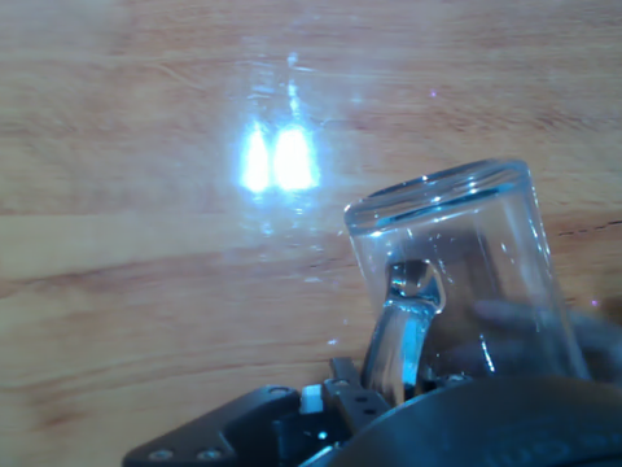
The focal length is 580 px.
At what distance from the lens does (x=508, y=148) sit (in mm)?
371

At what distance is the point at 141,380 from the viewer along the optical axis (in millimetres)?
382

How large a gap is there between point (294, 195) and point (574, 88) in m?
0.183

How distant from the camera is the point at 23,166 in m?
0.387

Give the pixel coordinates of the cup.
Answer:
[455, 280]

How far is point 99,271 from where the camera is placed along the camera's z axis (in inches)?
15.13

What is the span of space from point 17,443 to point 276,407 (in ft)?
1.104

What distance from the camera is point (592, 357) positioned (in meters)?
0.361

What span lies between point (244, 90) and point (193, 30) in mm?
52

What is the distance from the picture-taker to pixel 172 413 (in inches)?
15.03

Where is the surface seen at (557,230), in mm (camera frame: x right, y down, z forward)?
(151, -2, 369)

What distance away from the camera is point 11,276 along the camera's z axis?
38.7 centimetres

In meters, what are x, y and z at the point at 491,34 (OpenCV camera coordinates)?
(0.112, -0.123, 0.373)

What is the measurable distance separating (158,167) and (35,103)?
3.78 inches

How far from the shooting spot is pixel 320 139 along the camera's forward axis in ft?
1.238
